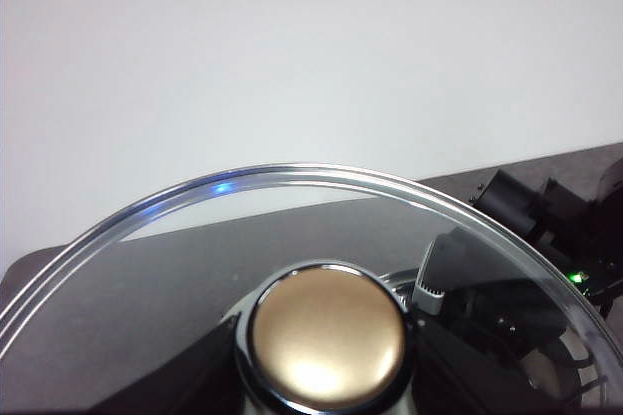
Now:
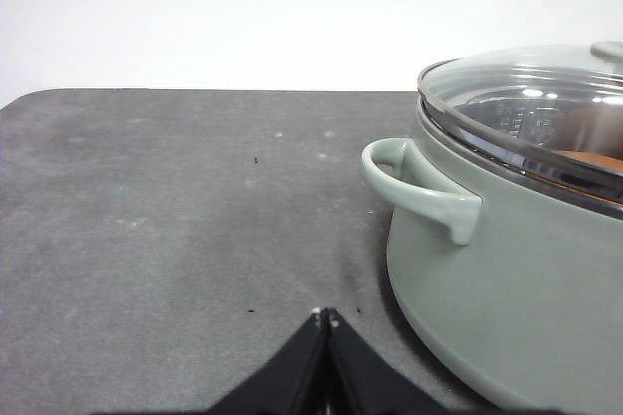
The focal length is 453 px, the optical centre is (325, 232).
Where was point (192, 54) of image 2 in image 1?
hidden
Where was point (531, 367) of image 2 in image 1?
out of view
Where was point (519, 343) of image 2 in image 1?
out of view
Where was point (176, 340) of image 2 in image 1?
out of view
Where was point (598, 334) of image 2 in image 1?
out of view
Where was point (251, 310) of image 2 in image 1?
out of view
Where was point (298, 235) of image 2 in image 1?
hidden
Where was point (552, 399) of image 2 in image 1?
out of view
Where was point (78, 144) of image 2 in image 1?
[80, 328]
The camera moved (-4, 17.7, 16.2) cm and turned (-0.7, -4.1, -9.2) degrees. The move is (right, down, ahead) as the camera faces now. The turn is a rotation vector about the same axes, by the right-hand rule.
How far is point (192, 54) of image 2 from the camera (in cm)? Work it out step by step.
Same point in image 1: hidden, so can't triangulate
Estimated depth ≈ 70.3 cm
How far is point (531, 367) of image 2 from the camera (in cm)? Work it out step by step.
Same point in image 1: out of view, so can't triangulate
Estimated depth ≈ 20.4 cm
